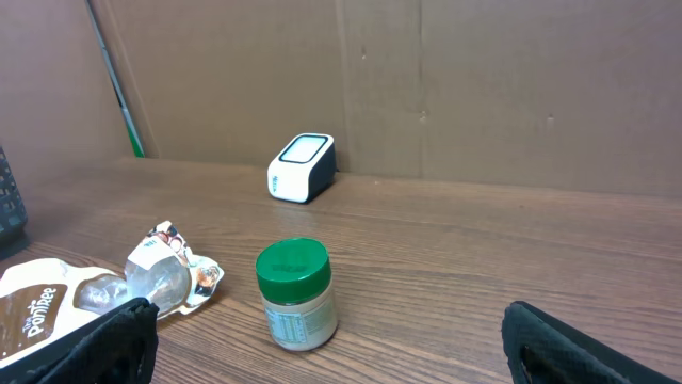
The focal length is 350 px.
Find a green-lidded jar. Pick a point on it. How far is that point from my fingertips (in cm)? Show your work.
Where the fingertips would meet: at (337, 317), depth ~ 9.5 cm
Green-lidded jar: at (292, 262), depth ~ 30.5 cm
Ahead = object depth - fingertip depth = 30.5 - 9.5 = 21.0 cm
Right of the fingertips ~ -4.0 cm
Down from the fingertips ~ 2.9 cm
Distance = sqrt(ahead**2 + right**2 + down**2) = sqrt(21.0**2 + (-4.0)**2 + 2.9**2) = 21.6 cm
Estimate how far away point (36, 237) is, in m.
0.59
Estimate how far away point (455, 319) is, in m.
0.33
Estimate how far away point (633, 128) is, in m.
0.48
